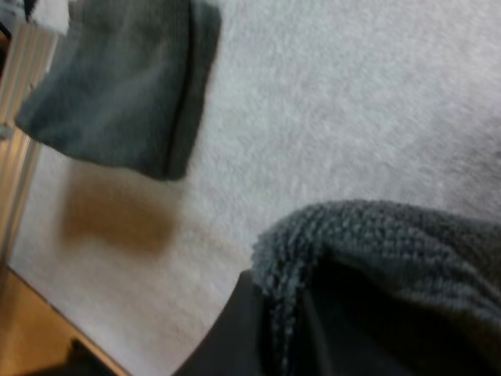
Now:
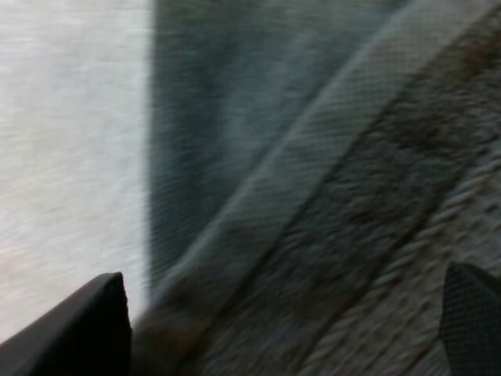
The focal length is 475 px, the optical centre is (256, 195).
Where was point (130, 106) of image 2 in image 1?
[330, 180]
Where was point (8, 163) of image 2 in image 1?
[244, 192]
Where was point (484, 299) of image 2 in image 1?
on the gripper
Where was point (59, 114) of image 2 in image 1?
[283, 173]
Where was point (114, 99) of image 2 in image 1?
[321, 173]
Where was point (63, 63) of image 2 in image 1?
[293, 145]
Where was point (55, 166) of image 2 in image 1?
[274, 202]
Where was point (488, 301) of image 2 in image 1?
on the gripper
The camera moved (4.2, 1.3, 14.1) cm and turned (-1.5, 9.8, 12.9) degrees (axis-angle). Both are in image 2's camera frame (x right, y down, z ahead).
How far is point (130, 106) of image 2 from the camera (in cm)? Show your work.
Same point in image 1: (330, 180)
Lens distortion: small
Without the rotation = (330, 180) rotated by (1.5, -9.8, -12.9) degrees = (242, 161)
Parallax in x = 242 - 130 = 112 px
Pixels from centre = 242 - 256 = -14 px
Depth = (focal length × move right - pixels from centre × move ahead) / parallax = (475 × 4.2 - (-14) × 14.1) / 112 = (1995 - (-197.4)) / 112 = 2192.4 / 112 = 19.6 cm
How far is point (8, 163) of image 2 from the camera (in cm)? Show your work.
Same point in image 1: (244, 192)
Lens distortion: small
Without the rotation = (244, 192) rotated by (1.5, -9.8, -12.9) degrees = (160, 192)
Parallax in x = 160 - 8 = 152 px
Pixels from centre = 160 - 256 = -96 px
Depth = (focal length × move right - pixels from centre × move ahead) / parallax = (475 × 4.2 - (-96) × 14.1) / 152 = (1995 - (-1353.6)) / 152 = 3348.6 / 152 = 22.0 cm
